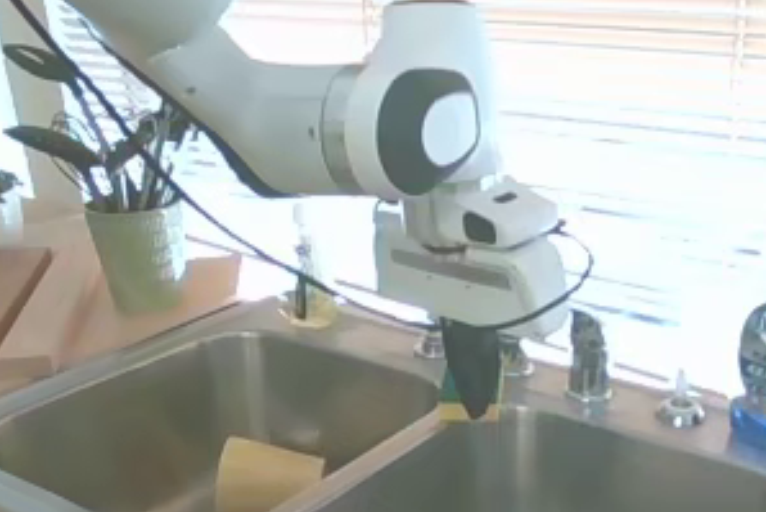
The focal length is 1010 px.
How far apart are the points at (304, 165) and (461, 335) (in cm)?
22.1
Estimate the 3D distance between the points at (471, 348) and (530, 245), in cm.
12.2
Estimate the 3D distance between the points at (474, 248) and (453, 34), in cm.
15.6
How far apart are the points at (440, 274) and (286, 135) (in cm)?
18.9
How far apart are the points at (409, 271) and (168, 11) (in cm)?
38.3
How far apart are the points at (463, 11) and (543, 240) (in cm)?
17.7
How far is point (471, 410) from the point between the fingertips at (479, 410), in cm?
1.3
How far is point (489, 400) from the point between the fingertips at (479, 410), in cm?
1.6
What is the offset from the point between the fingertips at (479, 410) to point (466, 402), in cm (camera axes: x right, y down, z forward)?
-1.1, -0.7, -1.0
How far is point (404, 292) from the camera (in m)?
0.881
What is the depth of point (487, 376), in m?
0.874
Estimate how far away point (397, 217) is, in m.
0.872
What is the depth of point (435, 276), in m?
0.843
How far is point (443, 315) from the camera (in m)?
0.867
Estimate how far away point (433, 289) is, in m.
0.852
